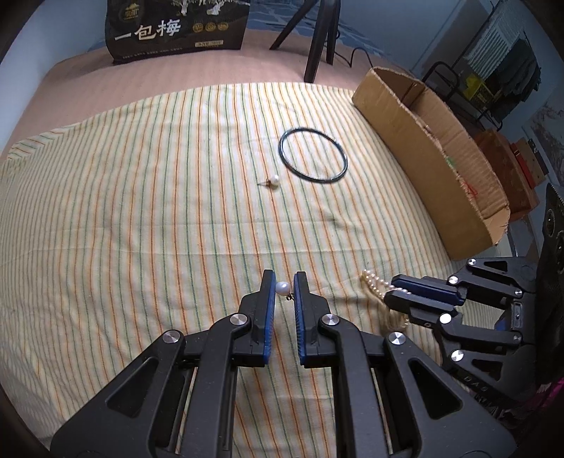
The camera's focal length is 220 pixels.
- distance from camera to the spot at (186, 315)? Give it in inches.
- about 4.7 in
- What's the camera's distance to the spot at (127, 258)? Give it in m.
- about 0.121 m
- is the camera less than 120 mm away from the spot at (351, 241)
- no
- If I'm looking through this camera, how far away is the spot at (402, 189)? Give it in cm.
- about 21.0 cm
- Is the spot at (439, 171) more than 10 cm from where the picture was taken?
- yes
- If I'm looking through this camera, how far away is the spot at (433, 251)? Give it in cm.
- about 18.9 cm
